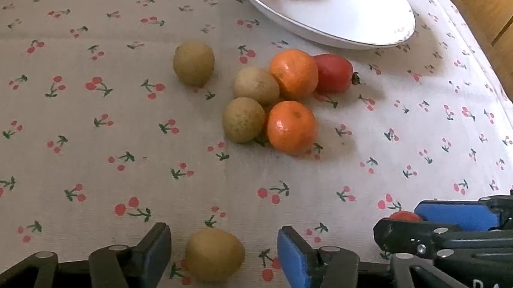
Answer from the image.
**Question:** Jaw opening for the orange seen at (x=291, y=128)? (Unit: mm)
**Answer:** 31 mm

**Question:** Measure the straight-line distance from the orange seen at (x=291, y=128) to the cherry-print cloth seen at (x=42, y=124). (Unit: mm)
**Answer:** 154 mm

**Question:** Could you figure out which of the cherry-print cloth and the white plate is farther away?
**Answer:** The white plate

